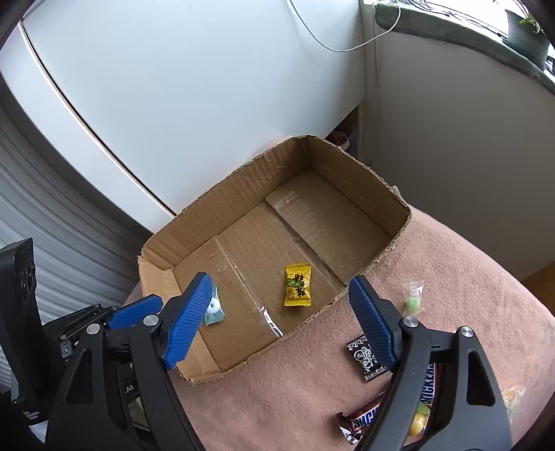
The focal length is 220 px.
Question: Is the separation between the spot at [292, 113] and the camera under 30 inches? Yes or no?
Answer: Yes

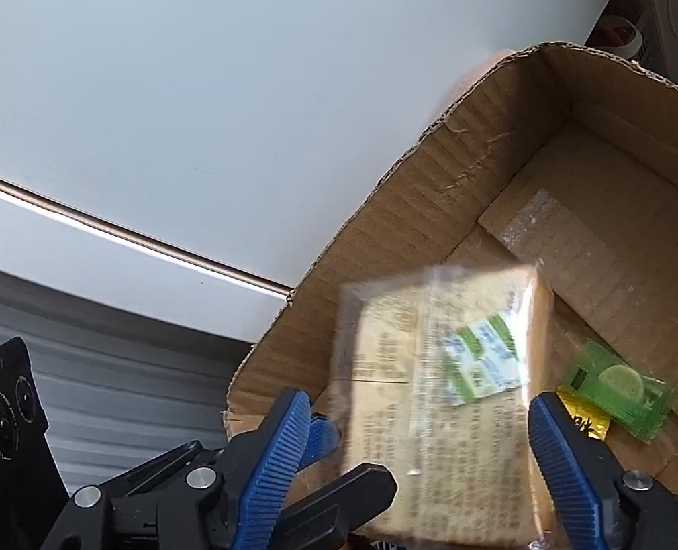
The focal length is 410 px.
Question: Is the separation between the spot at [291, 135] and the camera under 20 inches? Yes or no?
Answer: Yes

